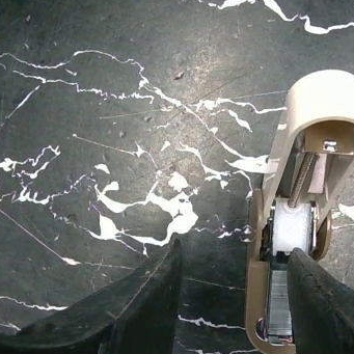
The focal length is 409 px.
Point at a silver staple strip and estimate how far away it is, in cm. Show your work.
Location: (276, 302)
Edges: (280, 270), (280, 335)
Size in the image = 335 − 270 = 65 px
Actual size ≈ 2.5 cm
Distance = focal length × actual size ÷ size in the image = 409 × 2.5 ÷ 65 = 15.7 cm
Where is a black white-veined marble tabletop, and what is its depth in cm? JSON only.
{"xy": [49, 90], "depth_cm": 16.1}
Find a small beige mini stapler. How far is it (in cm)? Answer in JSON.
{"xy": [313, 152], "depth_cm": 10.8}
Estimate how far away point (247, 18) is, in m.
0.17
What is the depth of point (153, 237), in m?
0.17
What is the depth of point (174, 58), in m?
0.17
